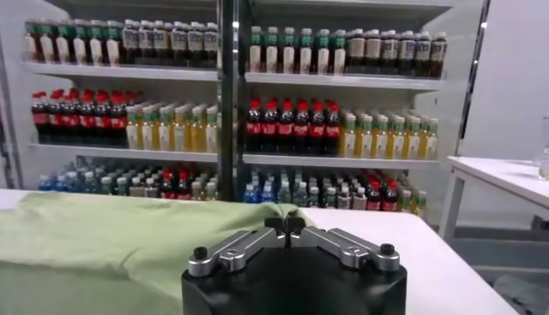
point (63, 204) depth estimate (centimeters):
53.2
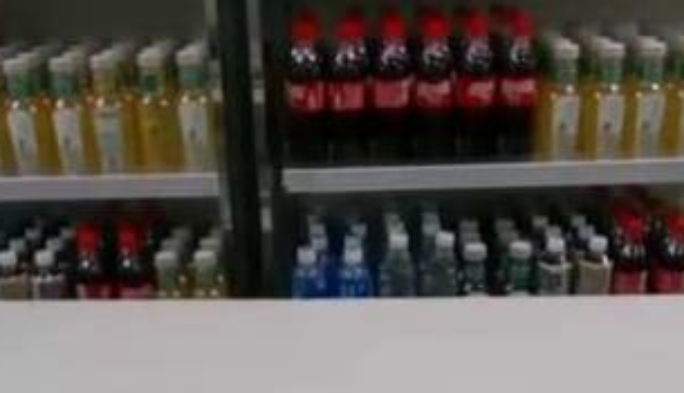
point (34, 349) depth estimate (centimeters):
50.9
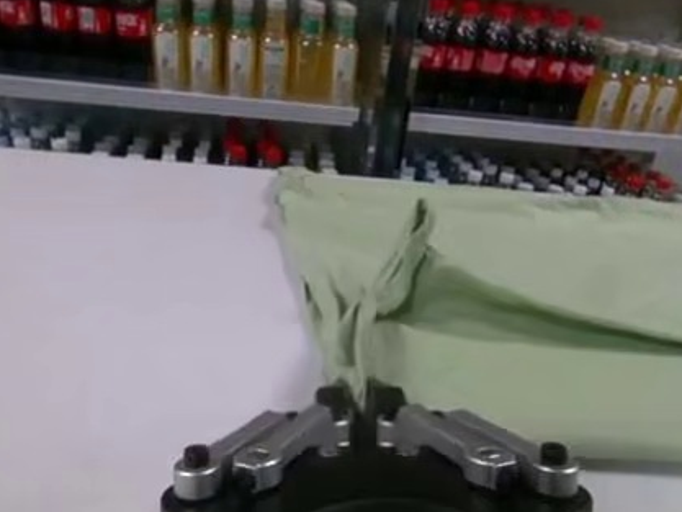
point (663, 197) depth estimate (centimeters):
136.0
